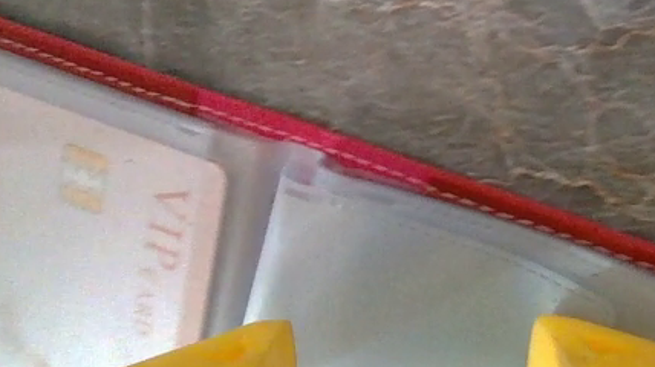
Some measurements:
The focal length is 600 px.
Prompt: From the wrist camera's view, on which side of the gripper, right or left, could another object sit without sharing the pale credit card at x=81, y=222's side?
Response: Right

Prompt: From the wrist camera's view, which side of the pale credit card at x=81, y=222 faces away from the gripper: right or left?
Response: Left

